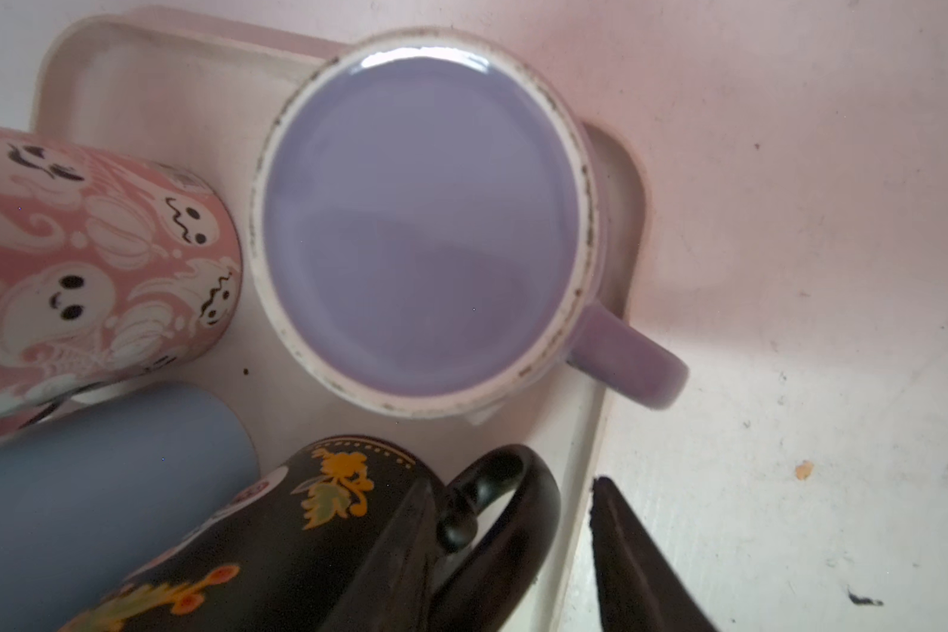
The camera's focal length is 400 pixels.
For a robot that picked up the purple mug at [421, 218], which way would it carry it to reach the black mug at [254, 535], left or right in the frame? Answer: left
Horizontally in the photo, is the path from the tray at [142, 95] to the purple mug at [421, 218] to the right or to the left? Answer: right
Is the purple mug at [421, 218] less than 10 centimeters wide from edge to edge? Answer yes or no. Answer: Yes.
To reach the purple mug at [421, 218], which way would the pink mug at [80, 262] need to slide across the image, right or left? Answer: right
